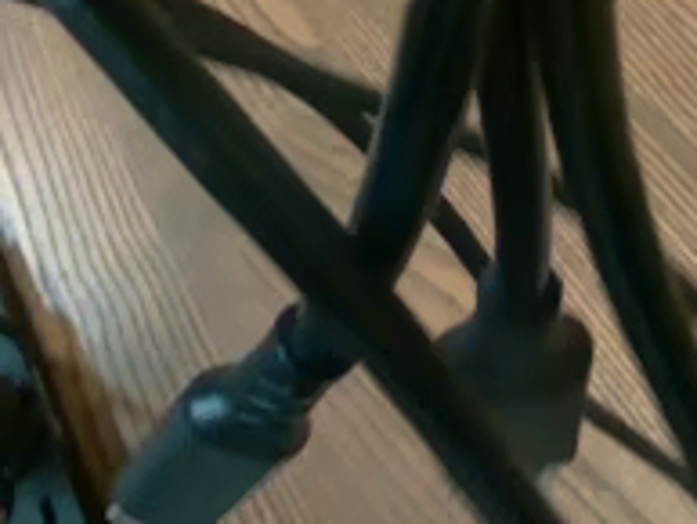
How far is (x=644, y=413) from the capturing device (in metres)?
0.42

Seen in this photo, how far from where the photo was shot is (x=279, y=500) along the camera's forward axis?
48.0 centimetres

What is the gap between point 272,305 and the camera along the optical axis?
531 mm

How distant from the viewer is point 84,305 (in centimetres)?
58.9

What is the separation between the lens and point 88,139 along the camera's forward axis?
0.65 metres

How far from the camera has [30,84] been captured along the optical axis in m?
0.70

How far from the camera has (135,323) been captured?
1.858ft

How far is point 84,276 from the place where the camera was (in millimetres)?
598
